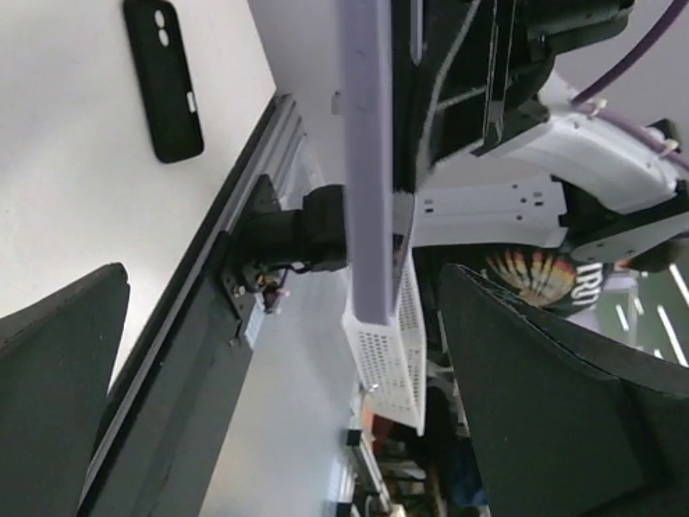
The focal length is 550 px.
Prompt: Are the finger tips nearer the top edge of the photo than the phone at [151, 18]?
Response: No

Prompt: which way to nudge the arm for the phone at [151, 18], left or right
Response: Left

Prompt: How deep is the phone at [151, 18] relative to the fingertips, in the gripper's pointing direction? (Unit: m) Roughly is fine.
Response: About 0.36 metres

